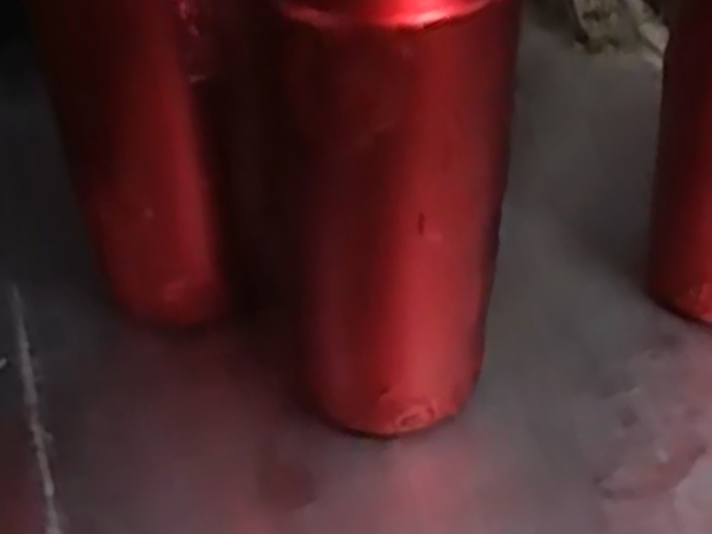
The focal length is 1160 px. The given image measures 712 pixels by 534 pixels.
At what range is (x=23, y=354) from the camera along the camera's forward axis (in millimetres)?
505

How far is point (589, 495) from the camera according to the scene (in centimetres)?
43.1

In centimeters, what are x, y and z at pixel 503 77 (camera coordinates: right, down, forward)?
(5.1, -6.5, 39.8)

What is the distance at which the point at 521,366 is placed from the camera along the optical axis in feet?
1.58

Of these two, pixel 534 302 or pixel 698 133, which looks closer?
pixel 698 133

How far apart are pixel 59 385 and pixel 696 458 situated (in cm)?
26.6

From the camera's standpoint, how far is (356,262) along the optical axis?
1.371 ft

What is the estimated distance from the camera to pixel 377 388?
447 millimetres

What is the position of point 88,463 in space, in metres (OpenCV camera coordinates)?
(-0.106, 0.078, 0.462)

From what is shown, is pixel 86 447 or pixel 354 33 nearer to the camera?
pixel 354 33

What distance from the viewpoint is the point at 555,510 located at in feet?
1.39

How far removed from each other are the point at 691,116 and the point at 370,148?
16.4cm

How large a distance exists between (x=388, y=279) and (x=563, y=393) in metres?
0.10

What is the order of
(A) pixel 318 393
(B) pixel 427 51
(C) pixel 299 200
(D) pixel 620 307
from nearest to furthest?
(B) pixel 427 51, (C) pixel 299 200, (A) pixel 318 393, (D) pixel 620 307

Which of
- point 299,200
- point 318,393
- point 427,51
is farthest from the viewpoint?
point 318,393

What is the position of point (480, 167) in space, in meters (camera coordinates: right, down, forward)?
(0.044, -0.035, 0.410)

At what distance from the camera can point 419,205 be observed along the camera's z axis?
0.39m

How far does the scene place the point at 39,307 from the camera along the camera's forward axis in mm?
530

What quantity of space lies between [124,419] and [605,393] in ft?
0.66

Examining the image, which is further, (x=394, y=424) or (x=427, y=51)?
(x=394, y=424)

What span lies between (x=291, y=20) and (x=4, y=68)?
14.10 inches

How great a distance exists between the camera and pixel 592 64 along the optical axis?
2.488 ft

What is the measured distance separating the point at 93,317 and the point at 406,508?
18.6 centimetres
